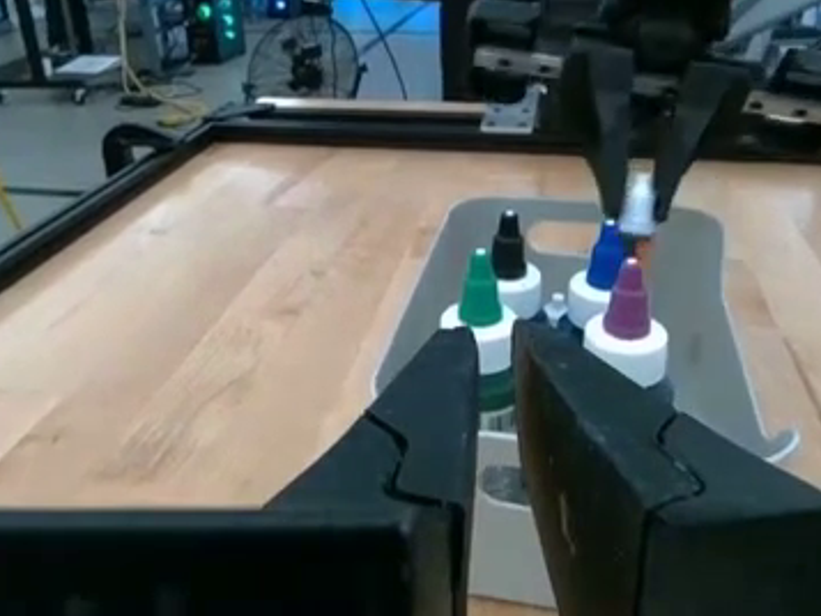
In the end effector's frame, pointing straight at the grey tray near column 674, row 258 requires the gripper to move down.
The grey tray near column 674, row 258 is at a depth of 378 mm.
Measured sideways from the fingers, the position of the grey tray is 120 mm right.
